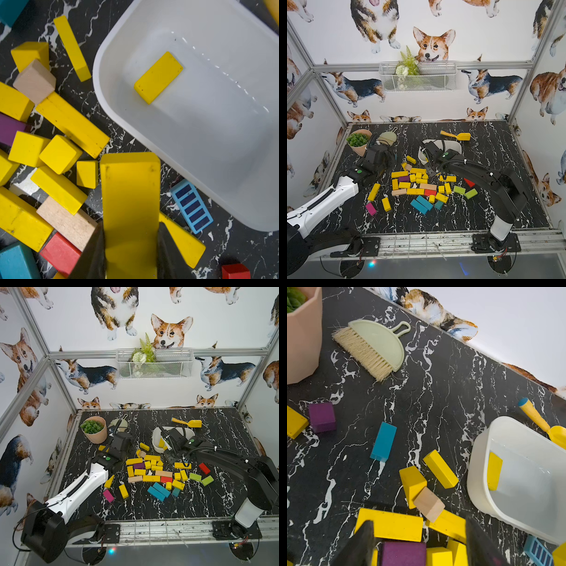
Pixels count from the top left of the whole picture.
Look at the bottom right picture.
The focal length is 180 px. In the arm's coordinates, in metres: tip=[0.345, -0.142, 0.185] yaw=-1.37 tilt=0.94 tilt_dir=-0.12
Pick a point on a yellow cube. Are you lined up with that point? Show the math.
Yellow cube: pixel (438, 564)
Where the gripper would land if it went straight down: (372, 518)
Gap right in the image: about 0.084 m
Gap up in the image: about -0.051 m
Image right, in the arm's axes = (cos(yaw), sin(yaw)) = (cos(-1.37), sin(-1.37)) = (0.199, -0.980)
Image up, in the arm's axes = (-sin(yaw), cos(yaw)) = (0.980, 0.199)
Move = gap right * image right + gap up * image up = 0.084 * (0.199, -0.980) + (-0.051) * (0.980, 0.199) = (-0.033, -0.092) m
Target = tip + move = (0.345, -0.142) + (-0.033, -0.092) = (0.312, -0.234) m
Distance to move = sqrt((-0.033)^2 + (-0.092)^2) = 0.098 m
Lined up (within 0.02 m)? 0.098 >= 0.02, so no
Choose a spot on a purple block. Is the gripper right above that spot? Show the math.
Purple block: pixel (403, 555)
Where the gripper would land if it went straight down: (372, 518)
Gap right in the image: about 0.041 m
Gap up in the image: about -0.041 m
Image right, in the arm's axes = (cos(yaw), sin(yaw)) = (cos(-1.37), sin(-1.37)) = (0.199, -0.980)
Image up, in the arm's axes = (-sin(yaw), cos(yaw)) = (0.980, 0.199)
Move = gap right * image right + gap up * image up = 0.041 * (0.199, -0.980) + (-0.041) * (0.980, 0.199) = (-0.032, -0.048) m
Target = tip + move = (0.345, -0.142) + (-0.032, -0.048) = (0.313, -0.190) m
Distance to move = sqrt((-0.032)^2 + (-0.048)^2) = 0.058 m
Lined up (within 0.02 m)? 0.058 >= 0.02, so no
